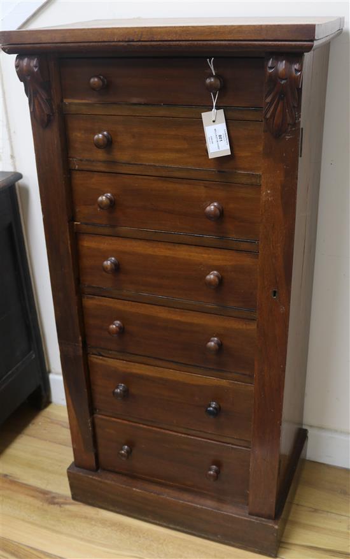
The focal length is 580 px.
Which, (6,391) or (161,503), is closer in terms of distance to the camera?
(161,503)

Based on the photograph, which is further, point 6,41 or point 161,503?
point 161,503

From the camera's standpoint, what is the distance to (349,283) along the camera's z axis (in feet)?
5.48

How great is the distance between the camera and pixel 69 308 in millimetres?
1523

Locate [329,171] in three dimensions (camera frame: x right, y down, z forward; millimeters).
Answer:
(424, -296, 1578)

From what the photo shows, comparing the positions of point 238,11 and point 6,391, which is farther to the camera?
point 6,391

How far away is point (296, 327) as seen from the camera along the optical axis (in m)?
1.49

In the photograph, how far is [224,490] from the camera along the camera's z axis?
5.17 ft

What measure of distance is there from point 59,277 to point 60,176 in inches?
10.5

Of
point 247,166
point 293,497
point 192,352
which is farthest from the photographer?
point 293,497

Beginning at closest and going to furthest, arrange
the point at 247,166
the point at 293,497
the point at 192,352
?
the point at 247,166
the point at 192,352
the point at 293,497

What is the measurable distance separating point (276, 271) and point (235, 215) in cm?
15

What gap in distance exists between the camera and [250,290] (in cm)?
132

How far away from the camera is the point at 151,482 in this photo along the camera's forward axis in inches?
65.8

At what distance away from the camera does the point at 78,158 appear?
1371mm

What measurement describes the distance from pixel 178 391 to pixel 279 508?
0.44 metres

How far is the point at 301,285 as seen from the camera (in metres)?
1.48

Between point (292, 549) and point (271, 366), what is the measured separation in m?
0.59

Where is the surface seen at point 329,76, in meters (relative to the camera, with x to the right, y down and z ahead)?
(0.40, -0.53, 1.49)

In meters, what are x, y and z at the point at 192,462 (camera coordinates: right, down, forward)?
(0.05, 0.50, 1.58)

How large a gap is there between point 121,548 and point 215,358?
635 mm

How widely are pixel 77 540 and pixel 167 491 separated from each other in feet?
0.96

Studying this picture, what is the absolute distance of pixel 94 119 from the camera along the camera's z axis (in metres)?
1.32
